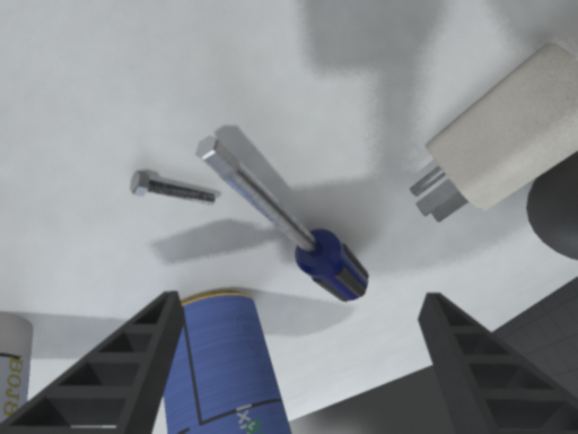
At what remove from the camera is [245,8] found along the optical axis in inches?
2.84

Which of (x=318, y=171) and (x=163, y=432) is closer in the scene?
(x=318, y=171)

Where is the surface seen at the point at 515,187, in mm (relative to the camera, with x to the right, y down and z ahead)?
(78, -10, 118)

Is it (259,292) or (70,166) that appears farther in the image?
(259,292)

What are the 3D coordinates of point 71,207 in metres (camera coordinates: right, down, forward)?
(-0.064, -0.003, 0.100)

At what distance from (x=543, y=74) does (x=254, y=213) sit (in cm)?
10.4

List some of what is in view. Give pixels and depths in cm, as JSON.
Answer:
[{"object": "bolt", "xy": [168, 189], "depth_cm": 10.1}, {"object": "charger", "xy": [506, 137], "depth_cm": 10.9}, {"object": "screwdriver", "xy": [321, 255], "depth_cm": 14.4}]

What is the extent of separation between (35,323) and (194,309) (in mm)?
65

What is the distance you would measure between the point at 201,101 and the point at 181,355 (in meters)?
0.115

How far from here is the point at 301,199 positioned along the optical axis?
5.28 inches

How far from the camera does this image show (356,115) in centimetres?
10.8

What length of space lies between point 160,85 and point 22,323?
0.392 feet

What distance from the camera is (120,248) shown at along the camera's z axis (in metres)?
0.122

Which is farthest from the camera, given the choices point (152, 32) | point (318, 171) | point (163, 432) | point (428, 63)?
point (163, 432)

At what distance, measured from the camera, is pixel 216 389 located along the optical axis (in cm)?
14.2

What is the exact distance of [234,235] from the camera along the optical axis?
0.139 m

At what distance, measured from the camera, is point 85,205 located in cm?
10.1

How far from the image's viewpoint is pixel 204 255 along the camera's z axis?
14.4 cm
